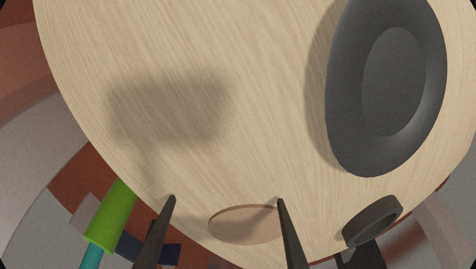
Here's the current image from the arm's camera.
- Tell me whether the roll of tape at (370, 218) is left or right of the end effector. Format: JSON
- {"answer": "right"}
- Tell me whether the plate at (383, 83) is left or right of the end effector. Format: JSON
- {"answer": "right"}
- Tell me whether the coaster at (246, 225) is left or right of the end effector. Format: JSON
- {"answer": "right"}
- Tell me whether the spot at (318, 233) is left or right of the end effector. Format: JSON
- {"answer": "right"}
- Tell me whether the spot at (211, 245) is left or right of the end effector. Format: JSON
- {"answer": "left"}
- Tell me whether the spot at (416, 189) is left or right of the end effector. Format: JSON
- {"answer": "right"}
